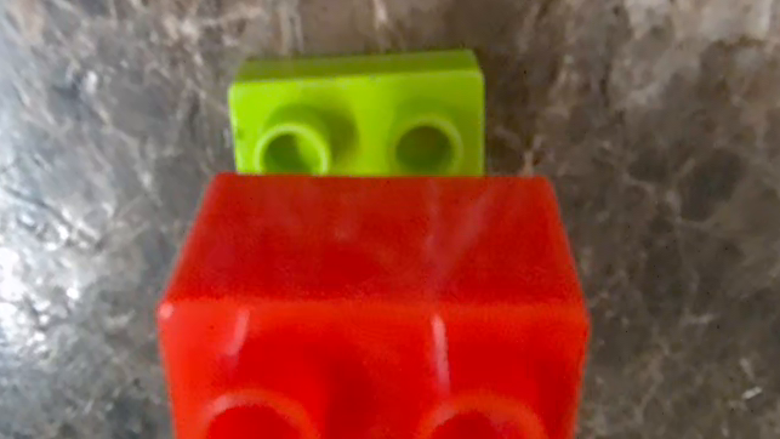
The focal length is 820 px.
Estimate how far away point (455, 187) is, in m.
0.074
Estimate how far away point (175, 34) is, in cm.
10.8
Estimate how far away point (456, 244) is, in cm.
6.7
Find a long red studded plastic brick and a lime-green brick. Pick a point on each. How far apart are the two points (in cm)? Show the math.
Long red studded plastic brick: at (376, 325), depth ~ 6.2 cm
Lime-green brick: at (336, 113), depth ~ 10.4 cm
Gap in the image plane ~ 1.9 cm
Depth gap = 10.4 - 6.2 = 4.2 cm
Distance = sqrt(gap in the image plane**2 + depth gap**2) = sqrt(1.9**2 + 4.2**2) = 4.6 cm
